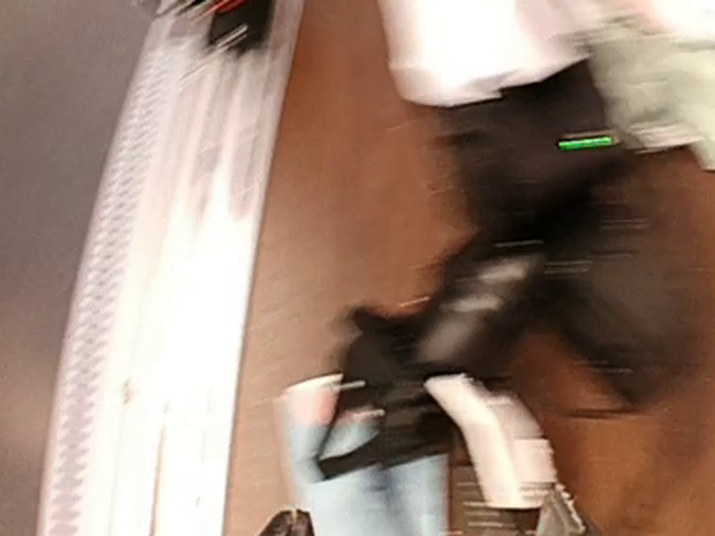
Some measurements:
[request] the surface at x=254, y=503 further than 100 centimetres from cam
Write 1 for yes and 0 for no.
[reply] 0
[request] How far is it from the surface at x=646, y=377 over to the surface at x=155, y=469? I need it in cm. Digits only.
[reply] 30.5
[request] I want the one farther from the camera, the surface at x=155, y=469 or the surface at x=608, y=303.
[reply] surface at x=155, y=469
